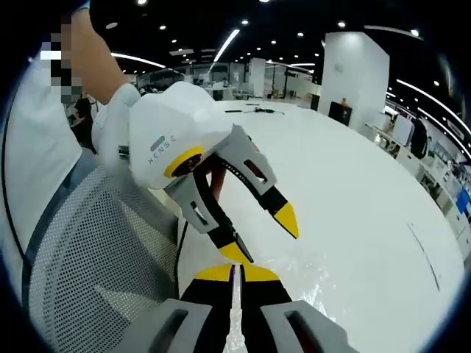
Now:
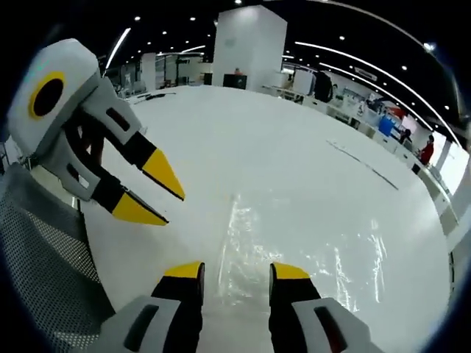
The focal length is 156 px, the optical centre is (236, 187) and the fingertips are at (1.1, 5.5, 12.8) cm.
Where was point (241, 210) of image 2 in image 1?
[317, 269]
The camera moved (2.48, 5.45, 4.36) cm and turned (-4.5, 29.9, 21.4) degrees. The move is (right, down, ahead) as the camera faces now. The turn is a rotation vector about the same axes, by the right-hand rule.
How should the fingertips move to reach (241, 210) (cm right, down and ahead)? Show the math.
In image 1: (317, 269)
Lens distortion: too large to triangulate
Depth ≈ 19.1 cm
Right of the camera = (x - centre x) · depth / focal length = (241 - 236) · 19.1 / 156 = 0.6 cm
Down from the camera = (y - centre y) · depth / focal length = (210 - 187) · 19.1 / 156 = 2.8 cm
Offset = (right, down, depth) - fingertips = (0.6, 2.8, 19.1) - (1.1, 5.5, 12.8) = (-0.5, -2.7, 6.3) cm
Between the fingers? no
